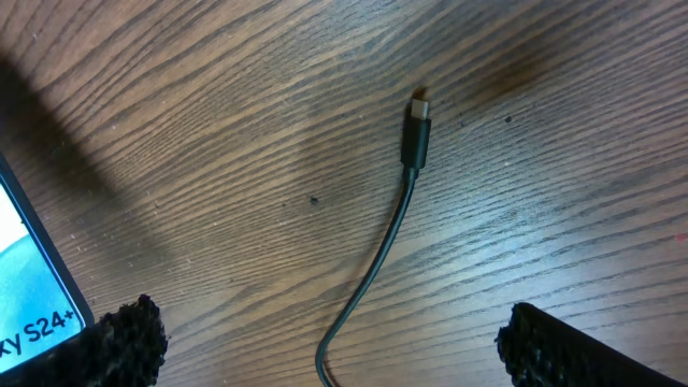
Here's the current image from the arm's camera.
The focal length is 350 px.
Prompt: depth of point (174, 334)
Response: 0.273 metres

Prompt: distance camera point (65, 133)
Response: 0.205 metres

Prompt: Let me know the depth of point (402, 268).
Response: 0.183 metres

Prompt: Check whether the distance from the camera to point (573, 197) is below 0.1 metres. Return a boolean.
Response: false

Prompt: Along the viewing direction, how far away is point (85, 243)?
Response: 0.251 metres

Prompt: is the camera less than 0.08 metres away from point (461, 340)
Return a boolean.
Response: false

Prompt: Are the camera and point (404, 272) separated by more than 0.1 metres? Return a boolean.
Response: true

